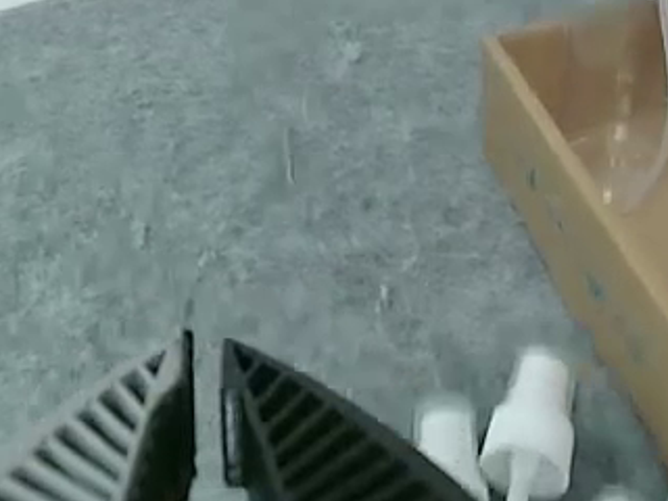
Q1. Between point <30, 454> and point <145, 268>, what's closest to the camera? Answer in JSON.
A1. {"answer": "point <30, 454>"}

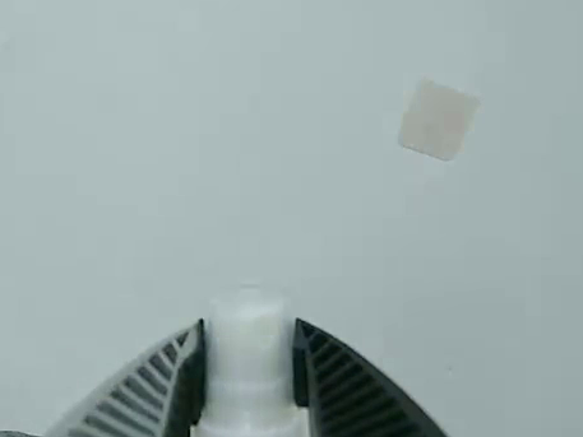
Q2. Between point <550, 219> and point <123, 92>, what's closest to the camera? Answer in JSON.
A2. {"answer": "point <123, 92>"}

